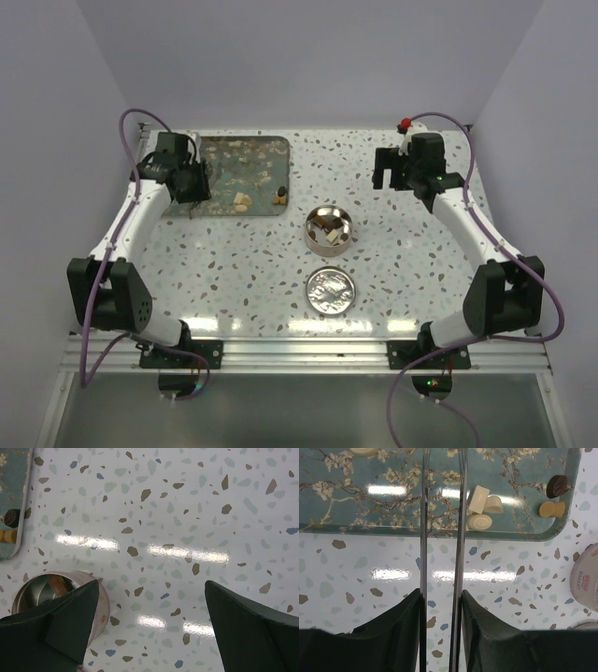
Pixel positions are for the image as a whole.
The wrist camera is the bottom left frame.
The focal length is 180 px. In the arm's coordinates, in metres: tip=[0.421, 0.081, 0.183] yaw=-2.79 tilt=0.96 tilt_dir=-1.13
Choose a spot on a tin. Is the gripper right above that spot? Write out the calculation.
Tin: at (28, 593)
Going straight down, the gripper lands at: (163, 580)
Gap right in the picture: about -0.215 m
Gap up in the picture: about -0.021 m
Picture right, in the arm's axes = (cos(yaw), sin(yaw)) = (cos(-2.79), sin(-2.79)) = (-0.939, -0.344)
Picture up, in the arm's axes = (-sin(yaw), cos(yaw)) = (0.344, -0.939)
Move = gap right * picture right + gap up * picture up = -0.215 * (-0.939, -0.344) + (-0.021) * (0.344, -0.939) = (0.195, 0.094) m
Goal = tip + move = (0.421, 0.081) + (0.195, 0.094) = (0.616, 0.175) m
Length of the move = sqrt(0.195^2 + 0.094^2) = 0.216 m
Lined up (within 0.02 m)? 0.216 >= 0.02, so no
